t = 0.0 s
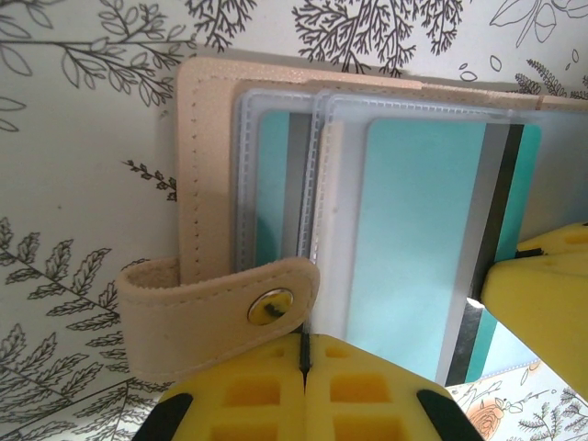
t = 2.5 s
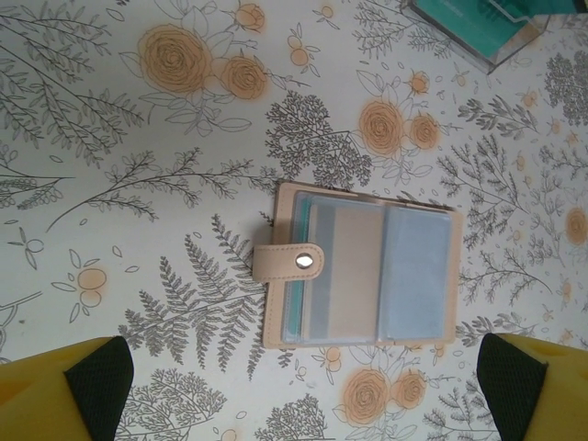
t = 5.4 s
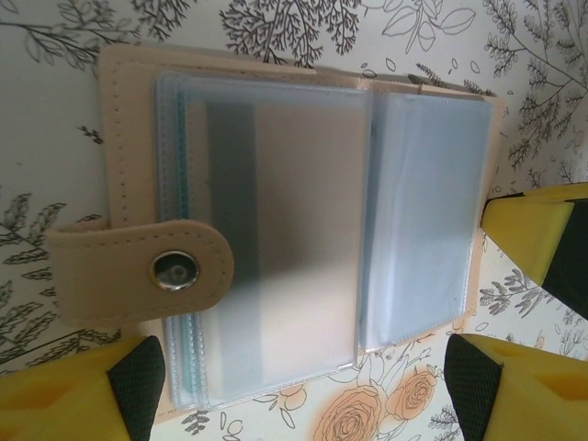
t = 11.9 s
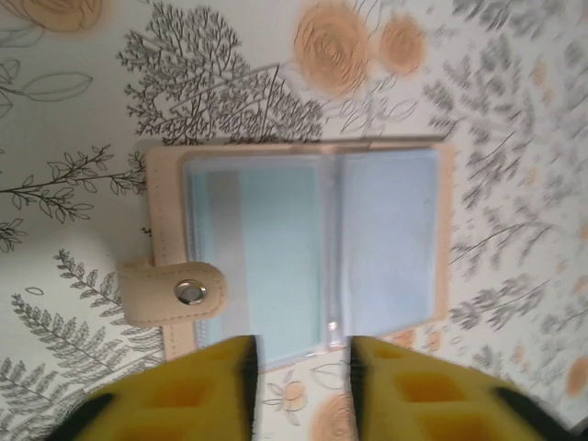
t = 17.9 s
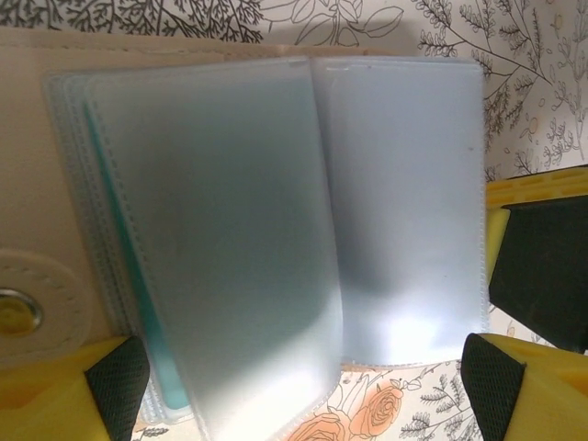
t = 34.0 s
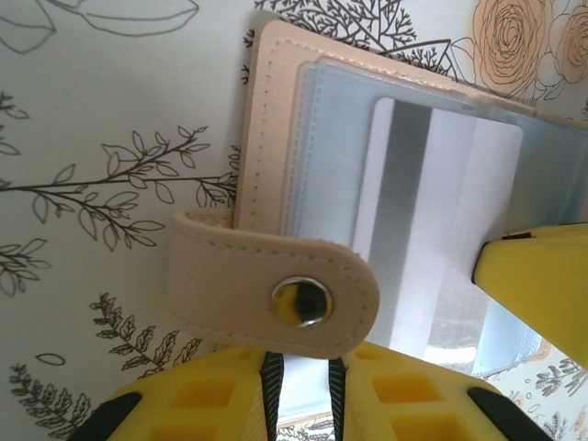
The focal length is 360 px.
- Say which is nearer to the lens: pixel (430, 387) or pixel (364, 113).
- pixel (430, 387)
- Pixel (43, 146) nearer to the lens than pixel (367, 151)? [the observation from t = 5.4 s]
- yes
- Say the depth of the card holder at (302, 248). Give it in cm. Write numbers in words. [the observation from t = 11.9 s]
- sixteen centimetres
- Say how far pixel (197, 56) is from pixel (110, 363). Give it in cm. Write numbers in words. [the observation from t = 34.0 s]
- seven centimetres
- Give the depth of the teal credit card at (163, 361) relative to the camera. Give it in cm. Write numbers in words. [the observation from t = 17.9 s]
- nine centimetres
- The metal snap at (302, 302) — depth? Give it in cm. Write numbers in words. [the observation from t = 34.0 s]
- six centimetres
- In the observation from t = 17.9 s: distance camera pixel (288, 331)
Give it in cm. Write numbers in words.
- ten centimetres
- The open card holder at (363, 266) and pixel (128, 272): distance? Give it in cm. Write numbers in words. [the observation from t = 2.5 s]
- fifteen centimetres
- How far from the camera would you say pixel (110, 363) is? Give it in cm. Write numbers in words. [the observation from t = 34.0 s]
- eight centimetres
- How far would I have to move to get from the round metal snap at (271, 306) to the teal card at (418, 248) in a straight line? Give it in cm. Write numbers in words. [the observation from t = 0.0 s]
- five centimetres
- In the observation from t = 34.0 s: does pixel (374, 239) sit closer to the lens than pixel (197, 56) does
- no
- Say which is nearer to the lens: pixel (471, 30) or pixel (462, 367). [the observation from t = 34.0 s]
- pixel (471, 30)
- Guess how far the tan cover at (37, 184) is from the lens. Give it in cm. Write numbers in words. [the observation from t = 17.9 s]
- eight centimetres
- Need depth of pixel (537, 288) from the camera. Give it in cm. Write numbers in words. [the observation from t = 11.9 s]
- twenty-seven centimetres
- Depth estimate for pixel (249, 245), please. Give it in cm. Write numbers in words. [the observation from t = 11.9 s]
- fifteen centimetres
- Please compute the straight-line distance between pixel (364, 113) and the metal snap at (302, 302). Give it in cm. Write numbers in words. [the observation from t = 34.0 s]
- five centimetres
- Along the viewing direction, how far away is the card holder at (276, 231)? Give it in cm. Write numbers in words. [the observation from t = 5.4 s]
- eleven centimetres
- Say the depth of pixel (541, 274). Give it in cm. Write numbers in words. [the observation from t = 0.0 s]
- nine centimetres
